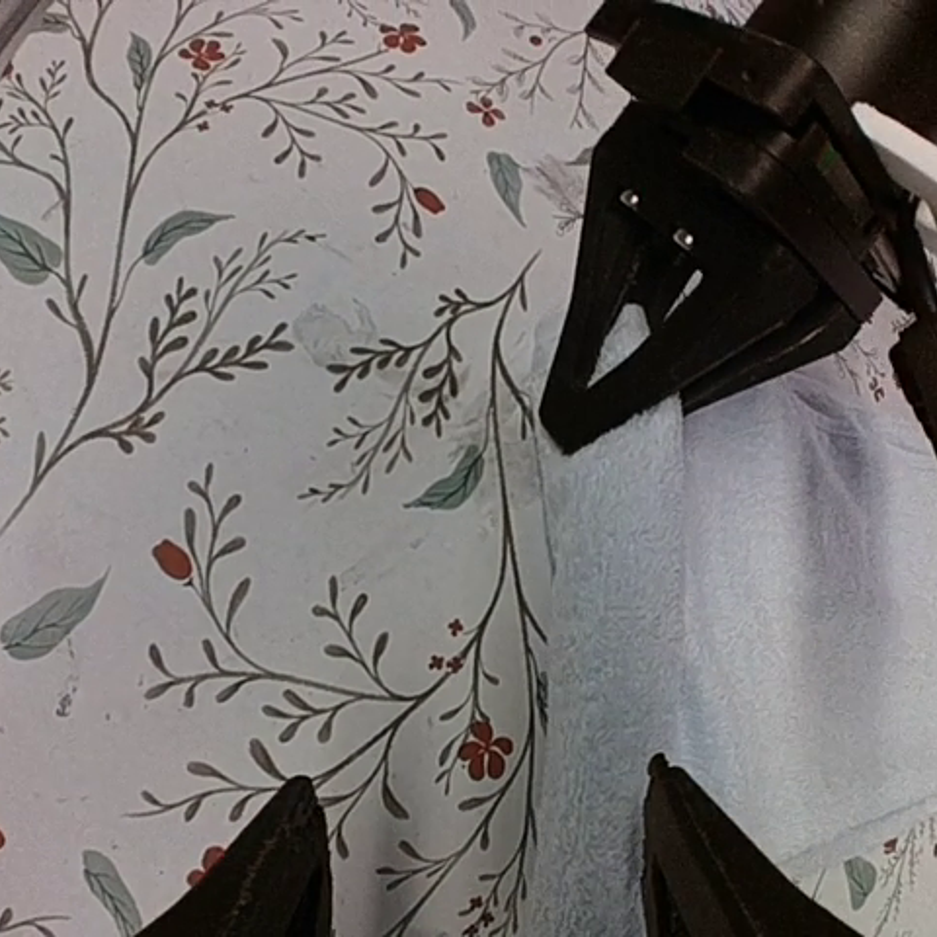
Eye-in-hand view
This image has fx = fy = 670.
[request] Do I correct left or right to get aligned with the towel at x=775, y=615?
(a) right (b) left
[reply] (a)
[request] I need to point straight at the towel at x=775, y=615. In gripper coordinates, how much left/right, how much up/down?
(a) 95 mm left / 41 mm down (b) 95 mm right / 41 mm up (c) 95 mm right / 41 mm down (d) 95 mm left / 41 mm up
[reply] (c)
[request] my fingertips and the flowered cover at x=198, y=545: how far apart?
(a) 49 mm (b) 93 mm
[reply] (b)
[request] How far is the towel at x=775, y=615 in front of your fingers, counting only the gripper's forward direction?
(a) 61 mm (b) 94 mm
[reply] (b)
